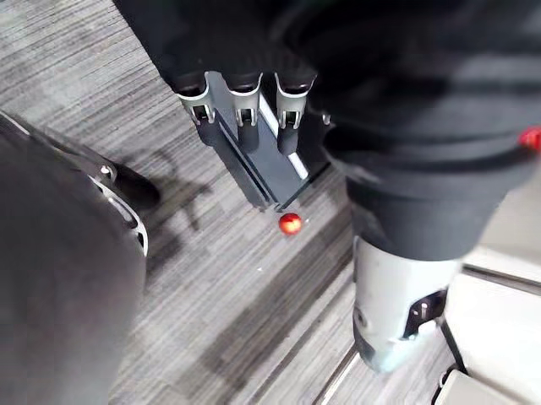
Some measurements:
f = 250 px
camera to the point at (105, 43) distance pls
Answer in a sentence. The point at (105, 43) appears at a camera distance of 502 millimeters.
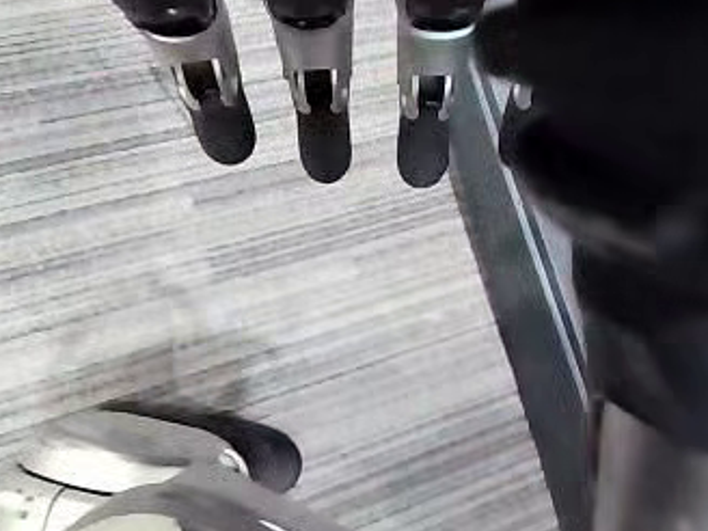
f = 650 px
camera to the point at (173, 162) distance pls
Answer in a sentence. The point at (173, 162) appears at a camera distance of 636 millimeters.
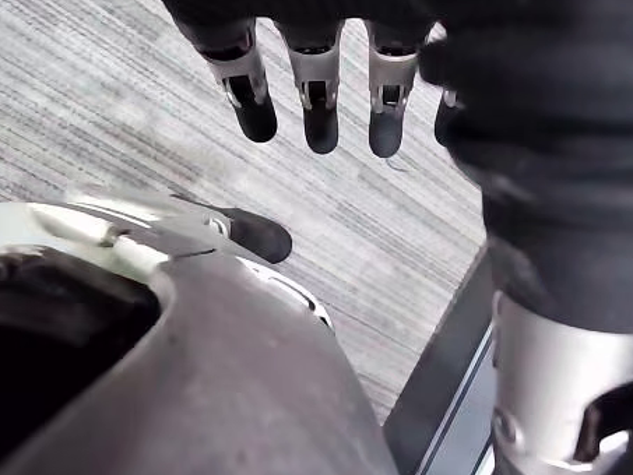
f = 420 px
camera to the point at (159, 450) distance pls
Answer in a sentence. The point at (159, 450) appears at a camera distance of 76 millimeters.
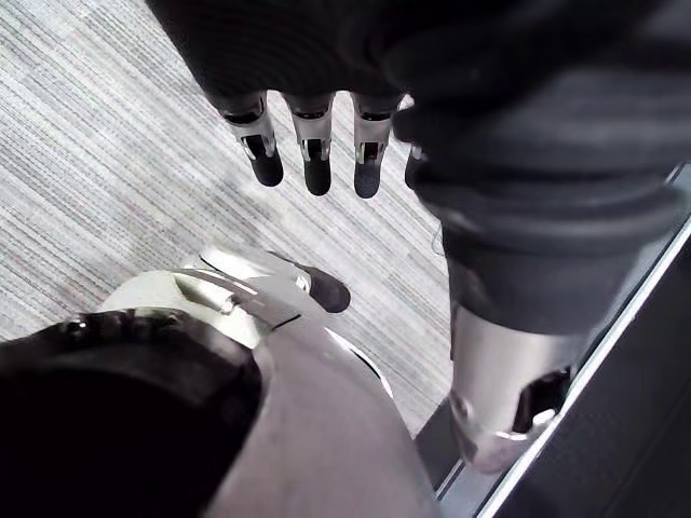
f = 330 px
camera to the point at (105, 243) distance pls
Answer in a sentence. The point at (105, 243) appears at a camera distance of 515 millimeters.
